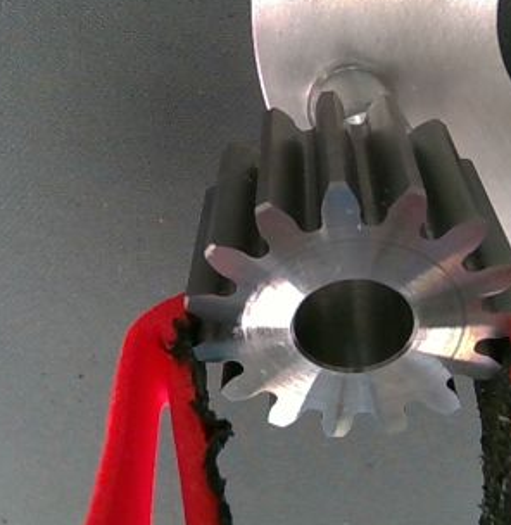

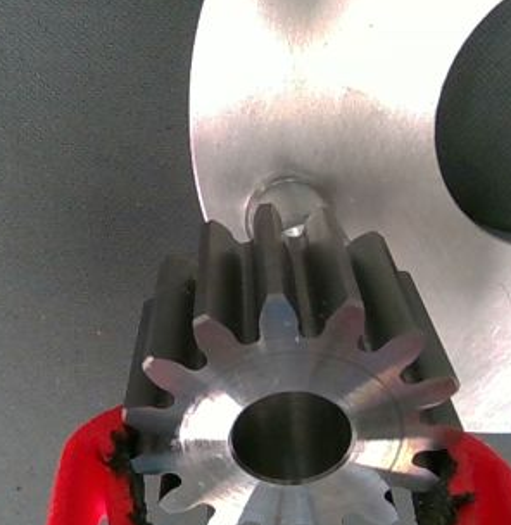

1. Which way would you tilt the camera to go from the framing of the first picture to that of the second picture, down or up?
up
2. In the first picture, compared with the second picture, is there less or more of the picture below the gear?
more
